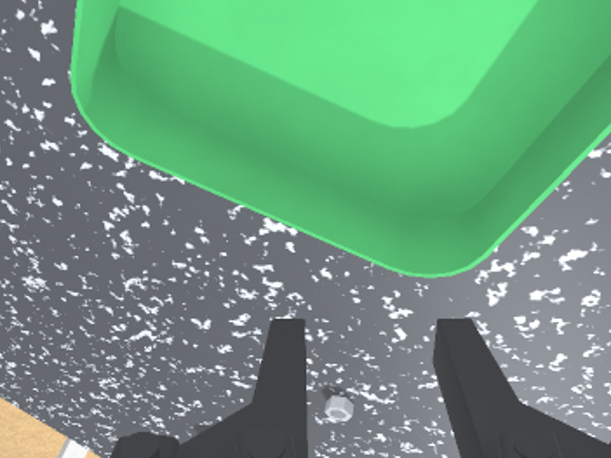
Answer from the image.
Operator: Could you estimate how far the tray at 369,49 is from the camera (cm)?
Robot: 27.1 centimetres.
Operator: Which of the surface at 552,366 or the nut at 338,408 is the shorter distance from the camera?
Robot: The surface at 552,366.
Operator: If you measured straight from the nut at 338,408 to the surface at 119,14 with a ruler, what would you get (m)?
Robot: 0.330 metres.
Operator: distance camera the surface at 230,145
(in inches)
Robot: 12.6 inches.
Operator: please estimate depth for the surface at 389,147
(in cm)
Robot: 30.6 centimetres.
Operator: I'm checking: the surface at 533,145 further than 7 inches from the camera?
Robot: Yes.
